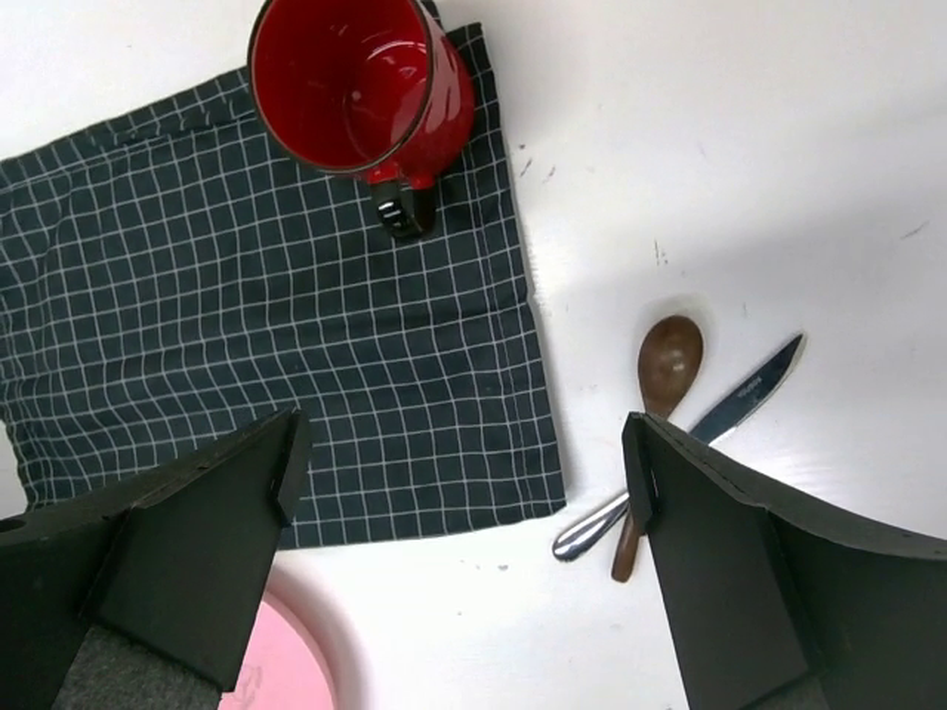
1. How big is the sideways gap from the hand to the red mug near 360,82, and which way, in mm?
Left by 67 mm.
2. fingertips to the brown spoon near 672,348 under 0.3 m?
Yep.
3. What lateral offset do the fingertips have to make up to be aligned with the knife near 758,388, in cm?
Right by 15.2 cm.
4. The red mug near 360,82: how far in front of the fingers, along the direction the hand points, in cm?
24.4 cm.
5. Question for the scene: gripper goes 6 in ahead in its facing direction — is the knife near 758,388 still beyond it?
Nope.
